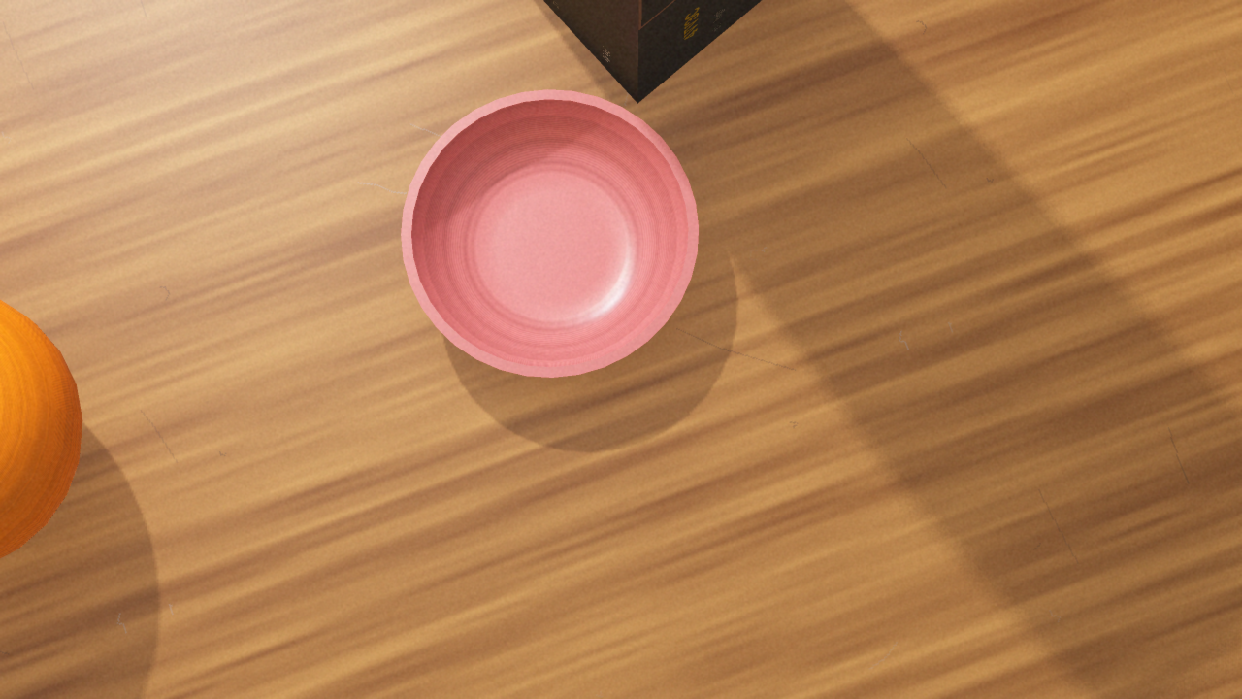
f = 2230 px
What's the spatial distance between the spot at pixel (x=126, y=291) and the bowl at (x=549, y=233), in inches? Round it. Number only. 5
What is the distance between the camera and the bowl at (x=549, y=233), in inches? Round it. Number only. 26
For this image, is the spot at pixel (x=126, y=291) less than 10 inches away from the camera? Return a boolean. False
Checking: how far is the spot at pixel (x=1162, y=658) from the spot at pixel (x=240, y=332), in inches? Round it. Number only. 11
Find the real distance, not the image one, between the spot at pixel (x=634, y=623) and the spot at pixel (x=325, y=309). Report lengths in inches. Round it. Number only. 5
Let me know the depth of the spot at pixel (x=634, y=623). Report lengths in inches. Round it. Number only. 25
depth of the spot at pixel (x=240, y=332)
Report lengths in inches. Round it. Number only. 26
